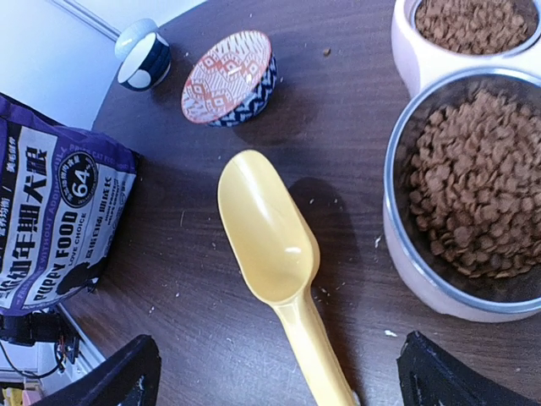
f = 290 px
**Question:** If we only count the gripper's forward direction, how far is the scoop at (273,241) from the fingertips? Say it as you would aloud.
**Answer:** Twelve centimetres.

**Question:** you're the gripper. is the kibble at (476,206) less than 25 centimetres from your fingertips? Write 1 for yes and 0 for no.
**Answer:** 1

